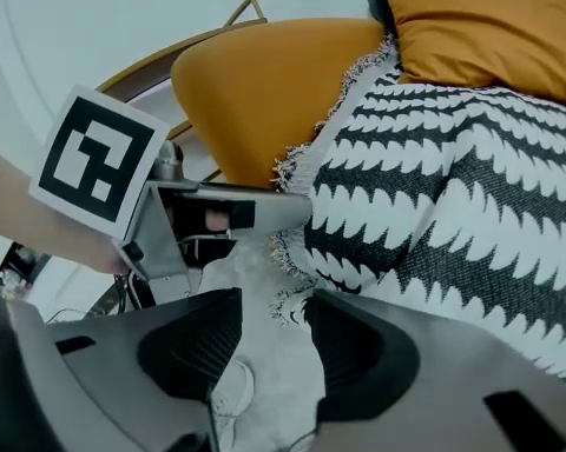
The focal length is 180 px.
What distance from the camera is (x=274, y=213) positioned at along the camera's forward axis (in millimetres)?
140

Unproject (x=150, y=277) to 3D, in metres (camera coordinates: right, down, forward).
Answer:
(-0.088, 0.037, 0.103)

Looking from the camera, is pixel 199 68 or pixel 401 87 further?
pixel 401 87

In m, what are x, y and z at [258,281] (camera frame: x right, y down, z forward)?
(-0.080, 0.189, 0.594)

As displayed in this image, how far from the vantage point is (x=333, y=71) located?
21.5cm

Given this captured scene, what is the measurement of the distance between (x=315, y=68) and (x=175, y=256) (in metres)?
0.288

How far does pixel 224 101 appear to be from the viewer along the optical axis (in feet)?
0.545

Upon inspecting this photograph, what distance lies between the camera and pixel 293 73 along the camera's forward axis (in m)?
0.184

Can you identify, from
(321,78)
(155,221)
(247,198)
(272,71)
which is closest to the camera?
(155,221)

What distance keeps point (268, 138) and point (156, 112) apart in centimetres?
88.1

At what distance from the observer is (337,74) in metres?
0.222

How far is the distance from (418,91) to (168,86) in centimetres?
101.7

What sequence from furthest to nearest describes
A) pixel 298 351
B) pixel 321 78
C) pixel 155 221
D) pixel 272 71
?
pixel 298 351
pixel 321 78
pixel 272 71
pixel 155 221

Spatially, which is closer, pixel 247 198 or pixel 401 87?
pixel 247 198

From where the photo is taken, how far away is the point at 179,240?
0.111 m

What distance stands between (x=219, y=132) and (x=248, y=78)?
0.073 metres

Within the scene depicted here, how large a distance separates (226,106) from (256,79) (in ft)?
0.162

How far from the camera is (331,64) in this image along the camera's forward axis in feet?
0.687

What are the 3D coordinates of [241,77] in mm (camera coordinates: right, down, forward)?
(-48, -167, 158)

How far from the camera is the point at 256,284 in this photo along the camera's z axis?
0.590 meters

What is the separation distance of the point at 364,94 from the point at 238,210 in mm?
284

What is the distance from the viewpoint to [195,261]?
0.127m

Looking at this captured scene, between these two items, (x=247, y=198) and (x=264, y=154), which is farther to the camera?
(x=264, y=154)
